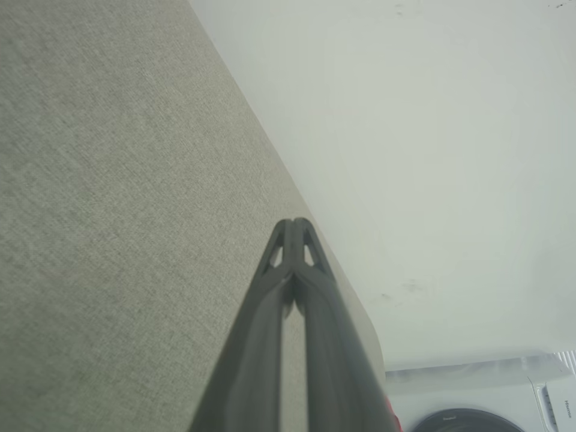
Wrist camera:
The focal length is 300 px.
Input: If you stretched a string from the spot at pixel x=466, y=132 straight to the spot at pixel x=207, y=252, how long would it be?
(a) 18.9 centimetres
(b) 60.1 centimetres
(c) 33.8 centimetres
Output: b
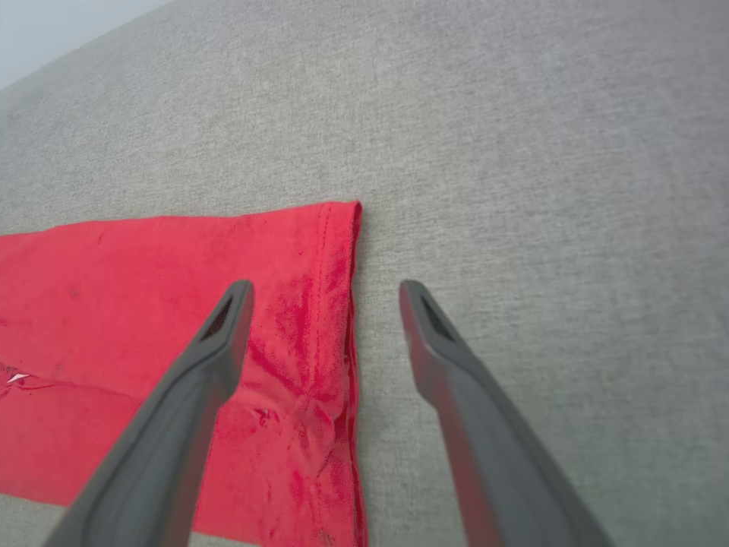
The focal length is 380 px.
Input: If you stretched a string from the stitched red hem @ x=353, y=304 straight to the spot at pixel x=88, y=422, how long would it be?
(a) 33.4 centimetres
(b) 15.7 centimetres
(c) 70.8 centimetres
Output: b
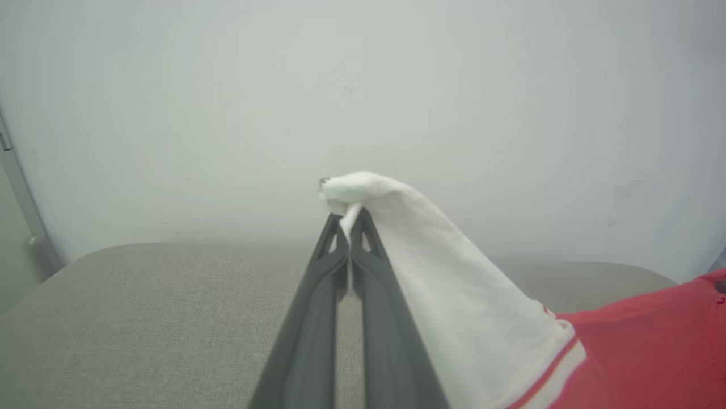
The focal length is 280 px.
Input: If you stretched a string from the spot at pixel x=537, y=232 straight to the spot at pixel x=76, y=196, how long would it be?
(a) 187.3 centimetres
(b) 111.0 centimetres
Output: b
